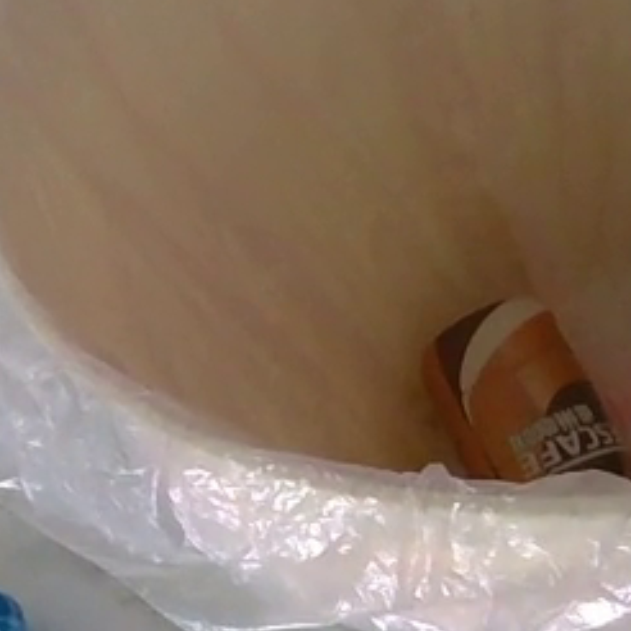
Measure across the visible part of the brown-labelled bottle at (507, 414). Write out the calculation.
Actual span ≈ 5.6 cm
Opposite edges: (452, 440), (587, 377)
Span in pixels = √((587 − 452)² + (440 − 377)²) = 149 px
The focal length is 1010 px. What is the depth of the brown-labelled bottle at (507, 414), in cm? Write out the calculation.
Depth = focal length × actual span ÷ span in pixels = 1010 × 5.6 ÷ 149 = 38.0 cm
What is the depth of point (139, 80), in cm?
27.0
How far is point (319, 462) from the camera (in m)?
0.142
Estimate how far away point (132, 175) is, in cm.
27.3
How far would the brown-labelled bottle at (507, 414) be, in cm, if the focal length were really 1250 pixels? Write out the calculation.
Depth = focal length × actual span ÷ span in pixels = 1250 × 5.6 ÷ 149 = 47.0 cm
